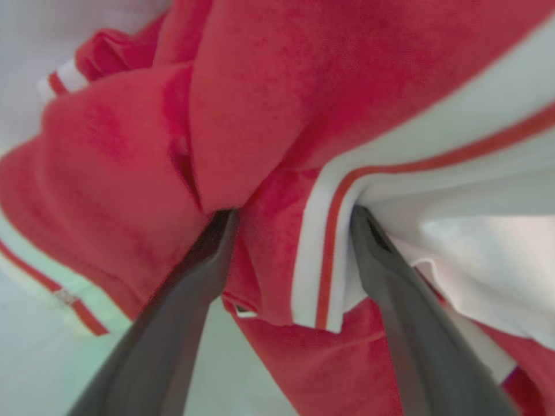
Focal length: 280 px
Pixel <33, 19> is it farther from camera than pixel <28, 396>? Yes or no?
Yes.

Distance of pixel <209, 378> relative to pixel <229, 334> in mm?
Roughly 21 millimeters.

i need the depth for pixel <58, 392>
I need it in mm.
Roughly 114 millimeters.

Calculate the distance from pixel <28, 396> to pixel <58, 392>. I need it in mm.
Roughly 10 millimeters.

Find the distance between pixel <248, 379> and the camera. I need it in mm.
Roughly 128 millimeters.

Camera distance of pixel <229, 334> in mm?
Roughly 125 millimeters.

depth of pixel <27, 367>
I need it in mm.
Roughly 111 millimeters.

